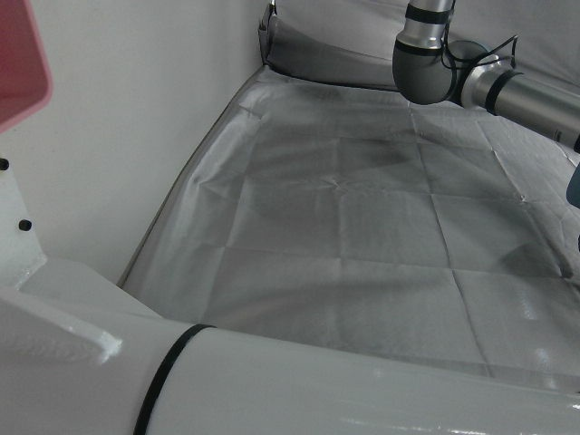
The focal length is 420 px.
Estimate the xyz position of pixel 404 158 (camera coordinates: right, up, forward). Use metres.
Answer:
(0.250, 0.131, 0.925)

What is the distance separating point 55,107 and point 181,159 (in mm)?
330

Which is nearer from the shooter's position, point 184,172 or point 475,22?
point 184,172

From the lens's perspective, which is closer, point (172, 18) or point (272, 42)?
point (172, 18)

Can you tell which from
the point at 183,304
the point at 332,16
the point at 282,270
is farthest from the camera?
the point at 332,16

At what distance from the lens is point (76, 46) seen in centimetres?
41.9

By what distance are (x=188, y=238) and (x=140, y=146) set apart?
0.160 meters

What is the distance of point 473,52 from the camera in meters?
0.847

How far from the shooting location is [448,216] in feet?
2.548

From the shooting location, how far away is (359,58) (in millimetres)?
1247

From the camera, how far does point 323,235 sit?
2.309ft

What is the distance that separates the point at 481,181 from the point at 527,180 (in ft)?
0.360

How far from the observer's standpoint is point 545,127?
767 millimetres

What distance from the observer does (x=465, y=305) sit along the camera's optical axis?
614 millimetres

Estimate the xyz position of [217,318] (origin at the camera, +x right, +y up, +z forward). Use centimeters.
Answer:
(-9.8, -13.5, 55.9)

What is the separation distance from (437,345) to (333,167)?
0.429 metres

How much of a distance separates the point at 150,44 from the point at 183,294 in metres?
0.345

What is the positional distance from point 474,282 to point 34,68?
0.625 m

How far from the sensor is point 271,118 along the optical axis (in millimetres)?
1004

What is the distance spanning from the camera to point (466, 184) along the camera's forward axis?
0.864 m

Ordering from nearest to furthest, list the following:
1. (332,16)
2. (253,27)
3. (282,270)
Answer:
(282,270), (253,27), (332,16)

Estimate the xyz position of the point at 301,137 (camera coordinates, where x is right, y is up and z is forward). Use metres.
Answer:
(0.022, 0.182, 0.950)

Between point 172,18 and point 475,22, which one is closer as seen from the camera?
point 172,18
